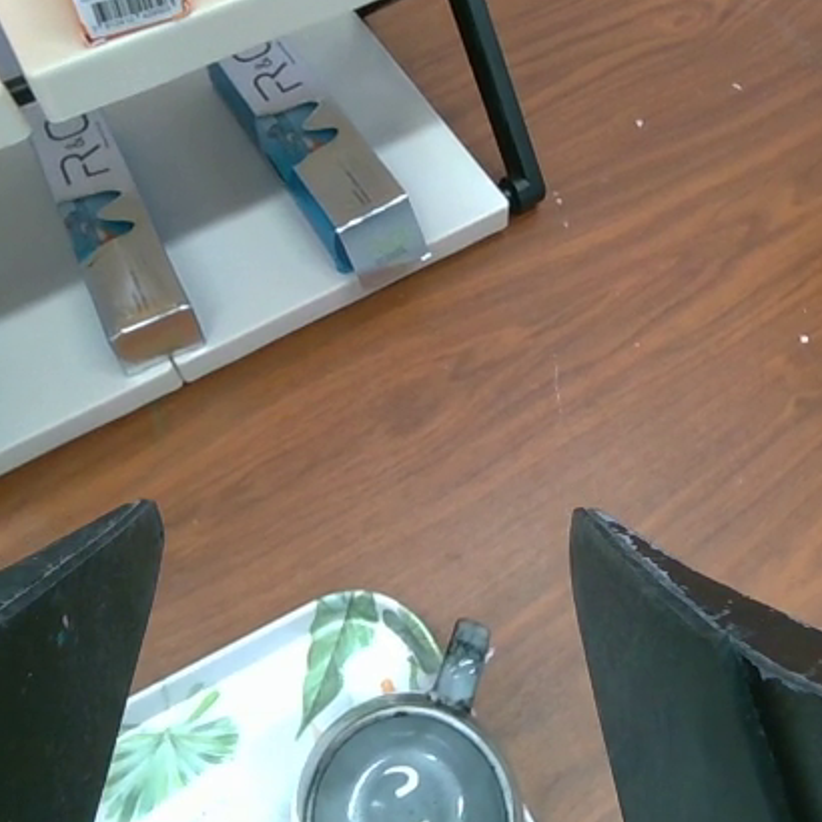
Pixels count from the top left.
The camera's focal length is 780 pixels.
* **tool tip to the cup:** 26.8 centimeters
